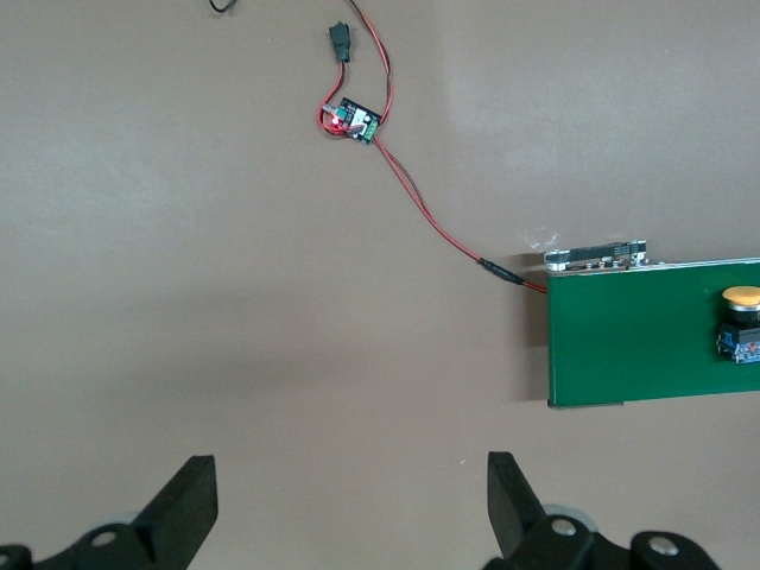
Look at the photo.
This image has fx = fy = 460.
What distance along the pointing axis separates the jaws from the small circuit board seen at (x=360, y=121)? 373 millimeters
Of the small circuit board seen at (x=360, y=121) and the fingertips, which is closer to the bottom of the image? the fingertips
